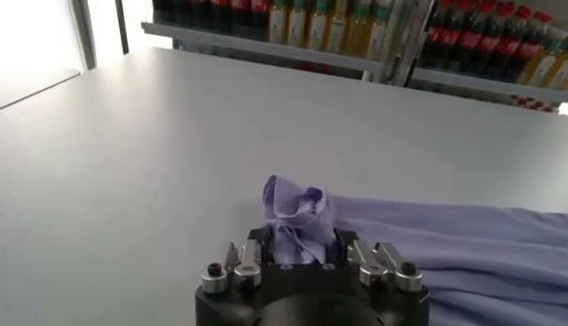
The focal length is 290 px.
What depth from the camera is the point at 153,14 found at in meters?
1.01

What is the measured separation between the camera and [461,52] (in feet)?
3.35

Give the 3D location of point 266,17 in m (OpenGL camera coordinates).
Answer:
(-0.069, 0.512, -1.000)

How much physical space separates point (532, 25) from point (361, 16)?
0.56 meters

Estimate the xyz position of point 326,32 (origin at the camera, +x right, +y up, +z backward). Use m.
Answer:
(0.138, 0.468, -1.018)

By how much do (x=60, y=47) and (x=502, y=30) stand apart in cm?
220.5

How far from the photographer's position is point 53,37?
1676 millimetres

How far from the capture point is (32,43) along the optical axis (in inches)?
67.25

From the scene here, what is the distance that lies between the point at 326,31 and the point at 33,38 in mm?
1772

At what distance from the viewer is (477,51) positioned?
1.02 m

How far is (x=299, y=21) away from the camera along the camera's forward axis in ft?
3.26

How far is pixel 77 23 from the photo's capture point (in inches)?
62.91

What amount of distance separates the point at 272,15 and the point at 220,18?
182mm

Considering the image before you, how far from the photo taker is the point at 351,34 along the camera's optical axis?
1011 mm
